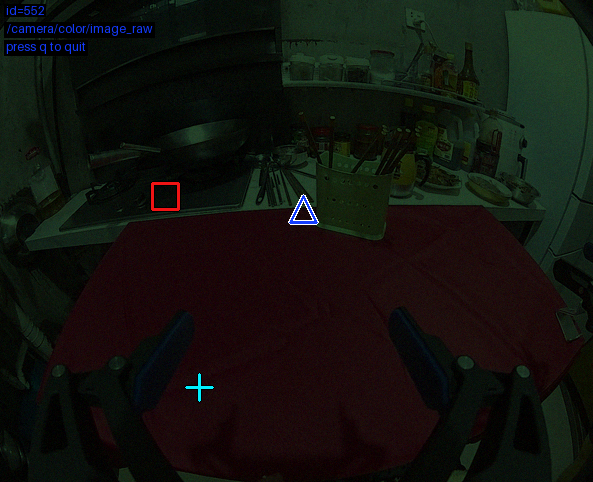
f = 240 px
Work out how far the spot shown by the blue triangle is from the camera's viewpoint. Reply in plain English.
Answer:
The depth at the spot shown by the blue triangle is 0.538 m.
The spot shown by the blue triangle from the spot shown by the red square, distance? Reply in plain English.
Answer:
A straight line from the spot shown by the blue triangle to the spot shown by the red square would be 0.409 m long.
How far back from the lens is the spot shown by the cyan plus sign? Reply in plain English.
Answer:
In this image, the depth of the spot shown by the cyan plus sign is roughly 0.226 m.
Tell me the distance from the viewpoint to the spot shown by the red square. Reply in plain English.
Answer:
The depth of the spot shown by the red square is 0.621 m.
